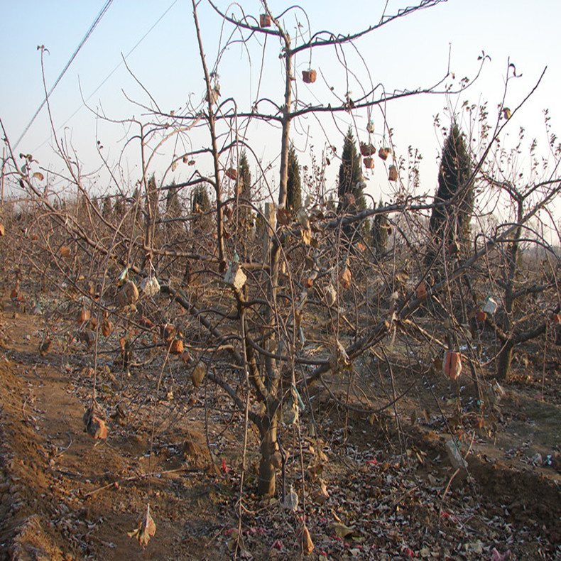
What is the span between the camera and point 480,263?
5.35 metres

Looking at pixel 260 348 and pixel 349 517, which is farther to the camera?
pixel 349 517

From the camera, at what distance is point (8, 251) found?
7.41m

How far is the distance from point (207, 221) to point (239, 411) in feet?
6.31

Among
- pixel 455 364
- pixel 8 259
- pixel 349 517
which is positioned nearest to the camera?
pixel 455 364

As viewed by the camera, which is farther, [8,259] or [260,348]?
[8,259]

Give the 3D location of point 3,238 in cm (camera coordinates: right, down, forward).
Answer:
(-448, -68, 743)

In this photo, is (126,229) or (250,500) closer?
(250,500)

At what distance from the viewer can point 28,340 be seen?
7.84 metres

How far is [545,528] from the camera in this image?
3285mm

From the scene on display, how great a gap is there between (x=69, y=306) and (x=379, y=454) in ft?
10.6

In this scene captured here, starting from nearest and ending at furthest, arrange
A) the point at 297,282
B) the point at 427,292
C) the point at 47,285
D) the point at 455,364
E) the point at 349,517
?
the point at 455,364 → the point at 427,292 → the point at 297,282 → the point at 349,517 → the point at 47,285

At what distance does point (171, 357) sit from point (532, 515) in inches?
173

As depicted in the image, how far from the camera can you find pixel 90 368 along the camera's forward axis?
3.33 meters

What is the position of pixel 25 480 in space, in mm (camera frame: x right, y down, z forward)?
(-1767, 1383, 3184)

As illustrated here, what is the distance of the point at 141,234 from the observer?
8.36 ft

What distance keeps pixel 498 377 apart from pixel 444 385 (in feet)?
2.61

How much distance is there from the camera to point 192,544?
3002 mm

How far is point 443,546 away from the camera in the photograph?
3.13 metres

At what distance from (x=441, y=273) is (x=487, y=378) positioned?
4.75 meters

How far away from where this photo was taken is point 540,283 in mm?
5484

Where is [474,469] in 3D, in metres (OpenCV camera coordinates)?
(1.72, 1.67, 4.07)

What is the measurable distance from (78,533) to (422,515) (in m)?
2.38
